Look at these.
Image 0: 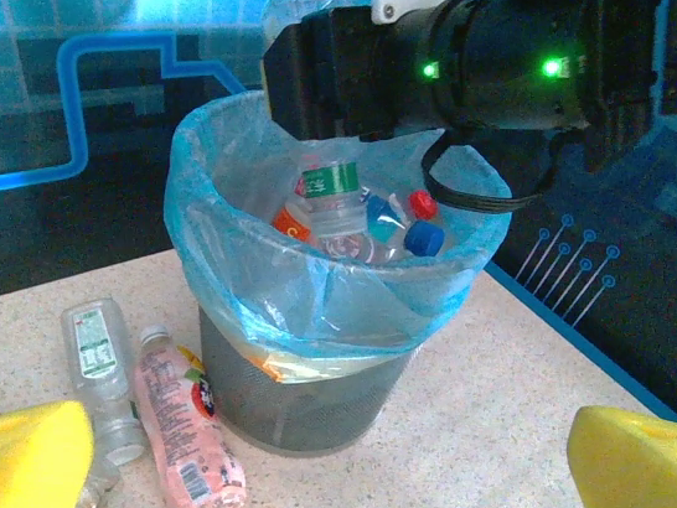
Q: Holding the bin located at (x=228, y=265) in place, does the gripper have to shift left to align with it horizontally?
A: Yes
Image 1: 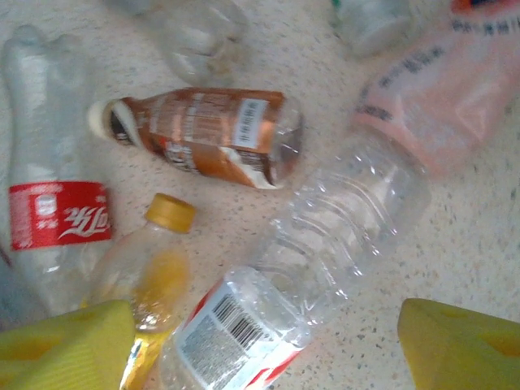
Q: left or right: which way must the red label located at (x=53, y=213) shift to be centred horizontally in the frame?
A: Right
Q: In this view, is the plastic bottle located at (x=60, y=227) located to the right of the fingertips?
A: No
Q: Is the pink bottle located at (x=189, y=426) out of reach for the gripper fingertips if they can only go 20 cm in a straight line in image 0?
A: Yes
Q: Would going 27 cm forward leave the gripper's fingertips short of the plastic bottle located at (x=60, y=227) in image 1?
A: No
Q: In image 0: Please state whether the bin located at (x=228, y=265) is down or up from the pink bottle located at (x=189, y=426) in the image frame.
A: Up
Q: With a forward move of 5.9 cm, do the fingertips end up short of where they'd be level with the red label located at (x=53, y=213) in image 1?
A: Yes
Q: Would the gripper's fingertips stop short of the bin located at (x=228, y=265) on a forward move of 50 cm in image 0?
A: No
